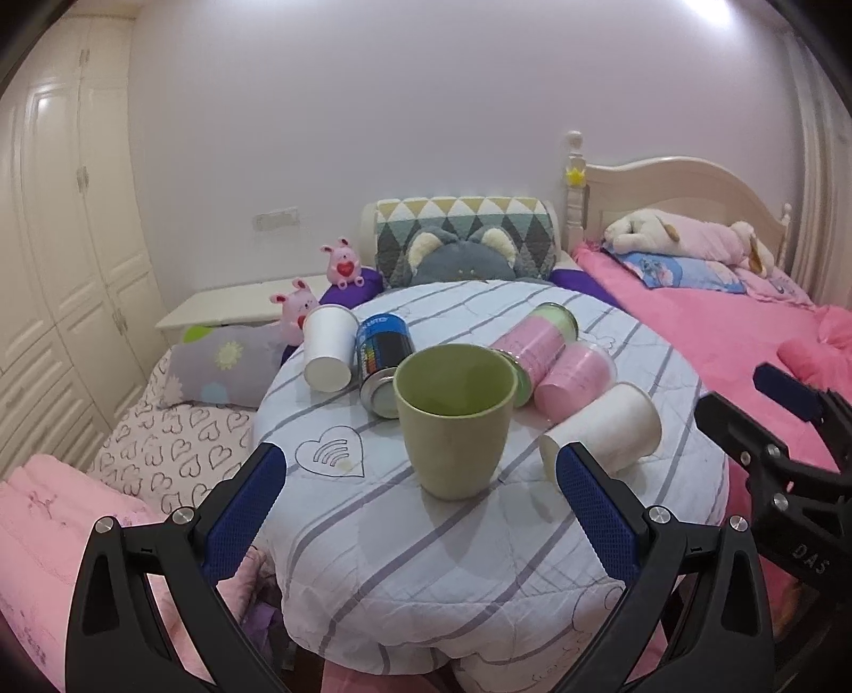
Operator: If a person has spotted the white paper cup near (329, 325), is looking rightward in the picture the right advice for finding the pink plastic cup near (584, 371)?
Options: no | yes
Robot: yes
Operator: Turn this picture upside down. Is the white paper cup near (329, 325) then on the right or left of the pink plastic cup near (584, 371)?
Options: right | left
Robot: right
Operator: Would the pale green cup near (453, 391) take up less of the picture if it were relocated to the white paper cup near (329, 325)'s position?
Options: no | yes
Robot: yes
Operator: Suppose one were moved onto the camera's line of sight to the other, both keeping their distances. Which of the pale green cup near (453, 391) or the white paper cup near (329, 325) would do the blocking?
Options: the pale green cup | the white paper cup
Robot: the pale green cup
